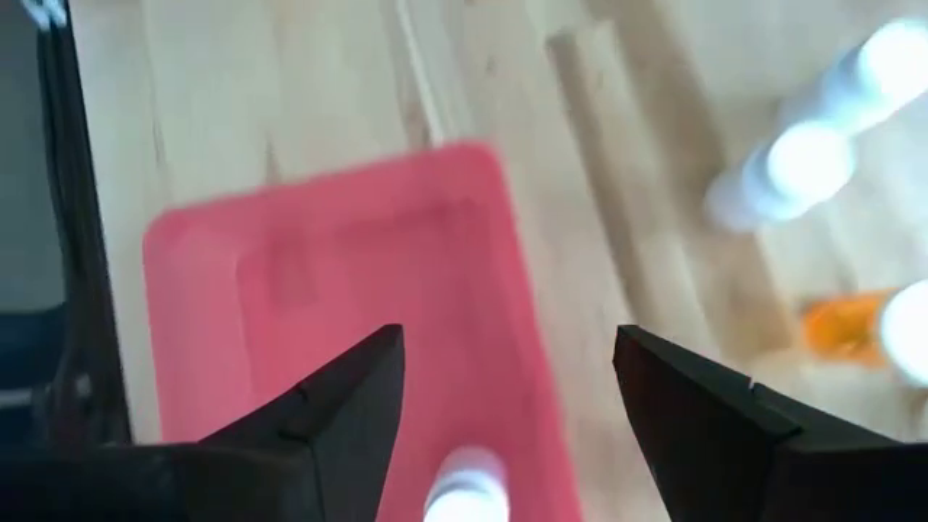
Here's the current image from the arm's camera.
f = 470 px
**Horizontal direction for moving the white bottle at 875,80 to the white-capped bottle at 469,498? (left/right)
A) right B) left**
B

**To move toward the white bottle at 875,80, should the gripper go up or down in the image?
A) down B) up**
B

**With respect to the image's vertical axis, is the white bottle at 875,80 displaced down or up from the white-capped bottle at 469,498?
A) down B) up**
B

